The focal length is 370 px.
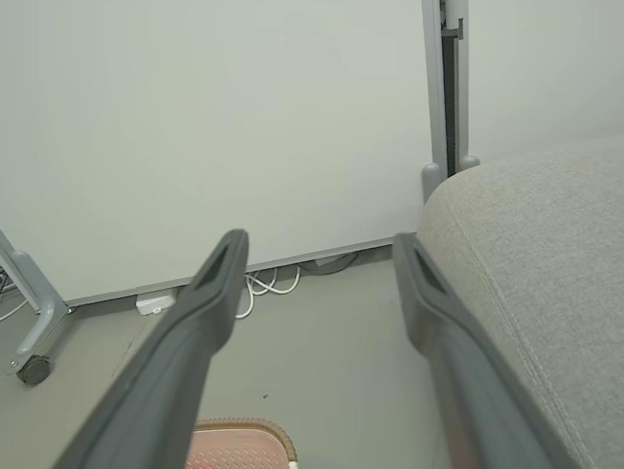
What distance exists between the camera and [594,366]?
0.214 metres

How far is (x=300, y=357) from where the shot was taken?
712 millimetres

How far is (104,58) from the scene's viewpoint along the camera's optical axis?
0.626 meters

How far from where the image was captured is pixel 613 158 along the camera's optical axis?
0.375m

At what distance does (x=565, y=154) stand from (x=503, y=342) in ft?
0.933

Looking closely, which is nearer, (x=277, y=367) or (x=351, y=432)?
(x=351, y=432)

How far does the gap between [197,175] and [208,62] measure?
8.70 inches

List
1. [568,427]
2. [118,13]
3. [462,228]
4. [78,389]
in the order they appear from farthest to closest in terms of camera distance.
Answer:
[78,389] > [118,13] > [462,228] > [568,427]

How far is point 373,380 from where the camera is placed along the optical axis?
0.634 meters

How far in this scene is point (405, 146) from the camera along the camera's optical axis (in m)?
0.718

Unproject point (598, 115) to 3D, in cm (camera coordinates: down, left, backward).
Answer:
(-23.4, -56.3, -67.6)

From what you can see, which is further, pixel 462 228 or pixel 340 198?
pixel 340 198

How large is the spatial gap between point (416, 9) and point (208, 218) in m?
0.568

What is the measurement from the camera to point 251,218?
2.622ft

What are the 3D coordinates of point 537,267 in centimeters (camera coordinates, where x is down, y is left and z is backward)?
(2.7, -18.3, -28.8)

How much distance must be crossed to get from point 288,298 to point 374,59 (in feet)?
1.769

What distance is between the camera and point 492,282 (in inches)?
12.08

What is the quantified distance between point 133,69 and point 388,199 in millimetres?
546

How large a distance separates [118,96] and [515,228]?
68.2 centimetres

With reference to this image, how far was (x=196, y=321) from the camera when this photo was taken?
2.99 inches

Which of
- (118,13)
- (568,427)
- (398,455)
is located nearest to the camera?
(568,427)

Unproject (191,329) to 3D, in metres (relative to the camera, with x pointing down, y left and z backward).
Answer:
(0.019, 0.024, -0.074)
